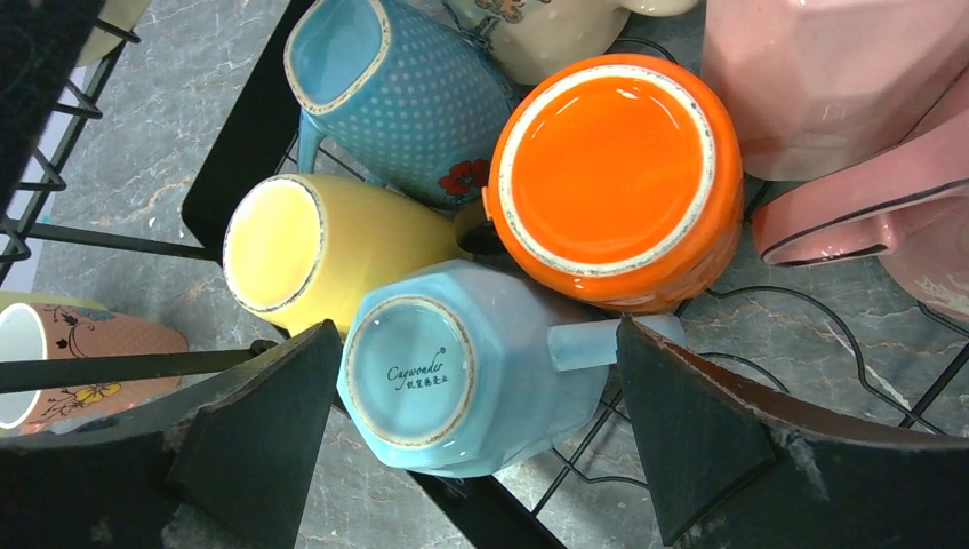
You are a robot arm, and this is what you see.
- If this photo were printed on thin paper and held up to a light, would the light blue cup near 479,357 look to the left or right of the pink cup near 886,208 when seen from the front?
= left
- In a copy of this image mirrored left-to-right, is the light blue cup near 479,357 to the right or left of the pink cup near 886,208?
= right
